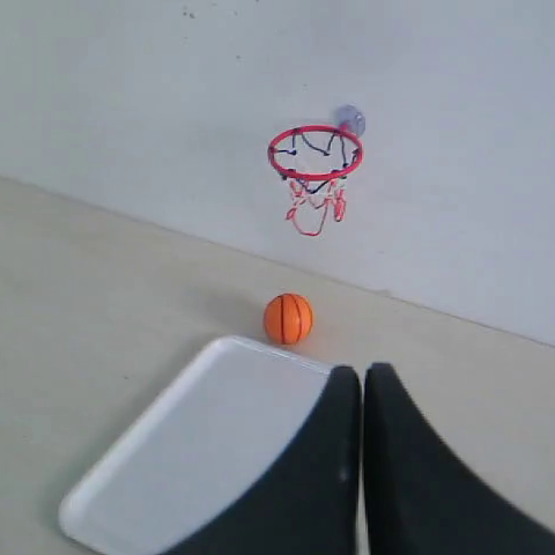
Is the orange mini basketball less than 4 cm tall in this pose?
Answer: no
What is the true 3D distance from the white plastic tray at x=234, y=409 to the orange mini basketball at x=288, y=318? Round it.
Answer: 12 cm
